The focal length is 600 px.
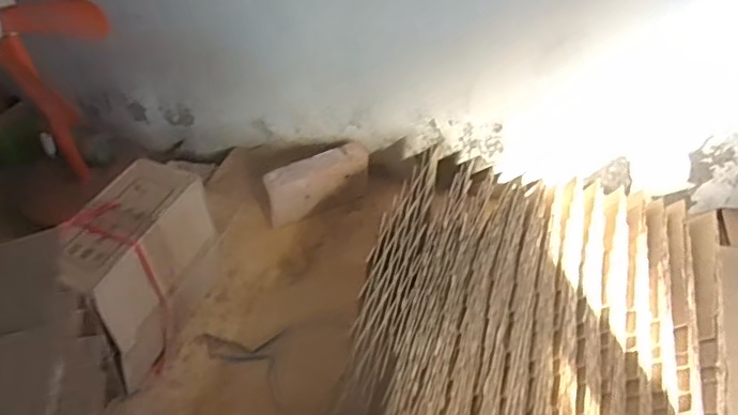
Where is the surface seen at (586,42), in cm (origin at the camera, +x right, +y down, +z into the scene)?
(41.1, -31.2, 112.7)

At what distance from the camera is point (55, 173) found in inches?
54.77

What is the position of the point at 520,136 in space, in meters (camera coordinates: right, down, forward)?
(0.319, -0.150, 1.261)

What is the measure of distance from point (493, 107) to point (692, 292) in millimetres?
514

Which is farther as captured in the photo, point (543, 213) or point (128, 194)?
point (543, 213)

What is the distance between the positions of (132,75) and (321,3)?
1.755 feet

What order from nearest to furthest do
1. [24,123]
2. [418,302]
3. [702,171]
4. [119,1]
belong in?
[418,302] < [702,171] < [119,1] < [24,123]

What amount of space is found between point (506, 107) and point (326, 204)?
43.7 cm

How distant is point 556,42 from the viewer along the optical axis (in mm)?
1144

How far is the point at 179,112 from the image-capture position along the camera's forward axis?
1486 millimetres

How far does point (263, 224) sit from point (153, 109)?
1.500 feet

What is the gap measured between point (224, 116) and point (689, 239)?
3.436 feet

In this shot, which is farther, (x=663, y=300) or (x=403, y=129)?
(x=403, y=129)

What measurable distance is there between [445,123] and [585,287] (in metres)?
0.492

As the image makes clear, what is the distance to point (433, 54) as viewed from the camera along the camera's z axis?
1229mm

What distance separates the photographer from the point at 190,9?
133.2 cm

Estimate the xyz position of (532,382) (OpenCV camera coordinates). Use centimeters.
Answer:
(22.6, 24.2, 82.7)

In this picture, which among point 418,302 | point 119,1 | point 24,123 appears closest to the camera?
point 418,302

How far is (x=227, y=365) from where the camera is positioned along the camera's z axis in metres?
1.065

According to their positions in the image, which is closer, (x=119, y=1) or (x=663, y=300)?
(x=663, y=300)

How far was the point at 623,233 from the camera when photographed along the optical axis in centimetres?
107.1

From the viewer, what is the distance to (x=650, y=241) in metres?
1.070

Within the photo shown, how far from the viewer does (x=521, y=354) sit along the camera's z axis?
85.5cm
